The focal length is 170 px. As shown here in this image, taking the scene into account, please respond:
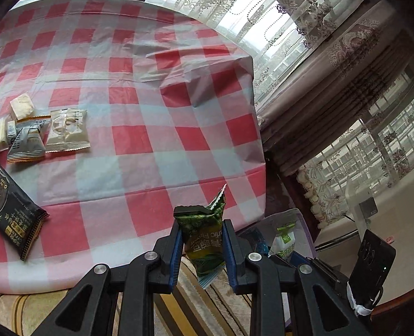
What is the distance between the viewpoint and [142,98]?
11.56 inches

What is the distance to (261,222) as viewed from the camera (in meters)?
0.34

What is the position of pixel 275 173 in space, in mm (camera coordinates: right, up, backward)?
(792, -50, -1878)

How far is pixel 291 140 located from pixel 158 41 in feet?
5.01

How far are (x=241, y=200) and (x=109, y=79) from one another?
0.35 meters

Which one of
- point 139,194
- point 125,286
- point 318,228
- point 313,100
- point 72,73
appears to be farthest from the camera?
point 318,228

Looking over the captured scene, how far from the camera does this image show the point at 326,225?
1.46 metres

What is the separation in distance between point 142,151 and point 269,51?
34.92 inches

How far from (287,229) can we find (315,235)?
182.8 centimetres

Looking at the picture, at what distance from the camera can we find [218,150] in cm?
32.5

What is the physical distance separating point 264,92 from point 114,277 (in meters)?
1.27

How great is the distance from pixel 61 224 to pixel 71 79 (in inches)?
10.73

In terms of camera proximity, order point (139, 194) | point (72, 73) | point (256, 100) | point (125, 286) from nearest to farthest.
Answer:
point (125, 286) < point (139, 194) < point (72, 73) < point (256, 100)

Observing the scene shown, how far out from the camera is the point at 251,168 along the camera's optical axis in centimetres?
33.7

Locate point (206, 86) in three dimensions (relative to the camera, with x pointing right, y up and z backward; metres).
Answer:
(0.000, 0.172, -0.330)

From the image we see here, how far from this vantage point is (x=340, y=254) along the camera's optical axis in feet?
3.50

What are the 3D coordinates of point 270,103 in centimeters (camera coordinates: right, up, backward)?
(42.9, 43.5, -103.5)

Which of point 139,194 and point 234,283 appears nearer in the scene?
point 234,283

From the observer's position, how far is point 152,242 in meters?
0.17

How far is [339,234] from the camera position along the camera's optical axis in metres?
1.13

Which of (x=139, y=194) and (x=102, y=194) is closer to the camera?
(x=102, y=194)

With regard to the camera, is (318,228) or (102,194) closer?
(102,194)

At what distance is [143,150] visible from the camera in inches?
9.21
